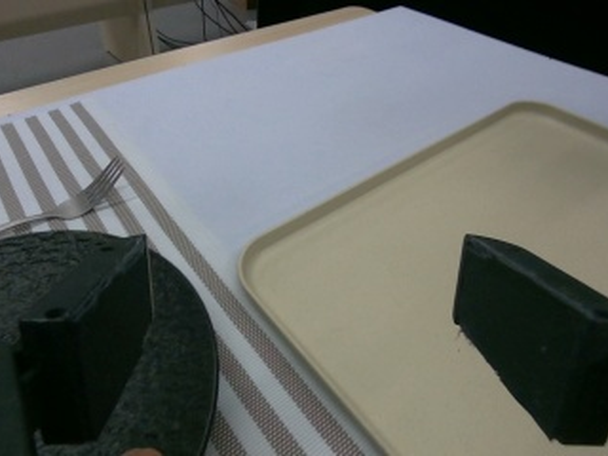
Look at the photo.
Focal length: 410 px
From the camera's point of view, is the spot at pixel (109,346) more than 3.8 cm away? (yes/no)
yes
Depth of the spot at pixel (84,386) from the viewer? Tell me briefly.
Close to 6.5 cm.
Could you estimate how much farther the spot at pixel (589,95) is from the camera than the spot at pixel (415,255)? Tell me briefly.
Roughly 20.5 cm farther from the camera.
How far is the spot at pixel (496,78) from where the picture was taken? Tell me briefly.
About 52.2 cm.
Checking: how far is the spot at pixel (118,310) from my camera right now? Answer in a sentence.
It's 7.8 cm away.
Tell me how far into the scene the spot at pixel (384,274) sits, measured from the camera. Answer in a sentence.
It's about 28.1 cm away.
